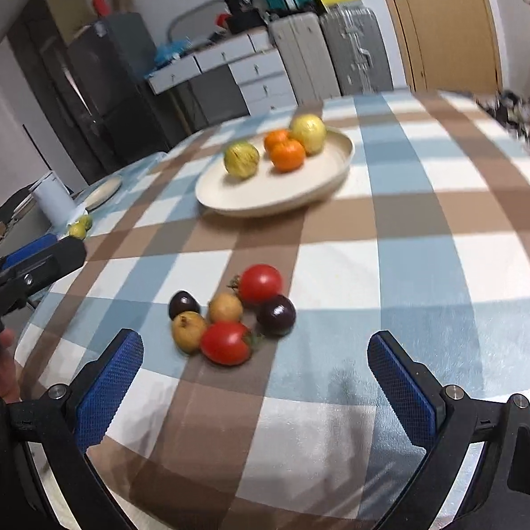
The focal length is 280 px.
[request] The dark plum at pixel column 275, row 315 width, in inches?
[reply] 1.0 inches
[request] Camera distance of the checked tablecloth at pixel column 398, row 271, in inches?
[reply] 7.0 inches
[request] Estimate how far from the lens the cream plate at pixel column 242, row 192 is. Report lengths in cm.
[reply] 32.6 centimetres
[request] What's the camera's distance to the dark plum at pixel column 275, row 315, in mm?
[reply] 167 millimetres
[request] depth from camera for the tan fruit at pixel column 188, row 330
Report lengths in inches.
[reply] 6.9 inches
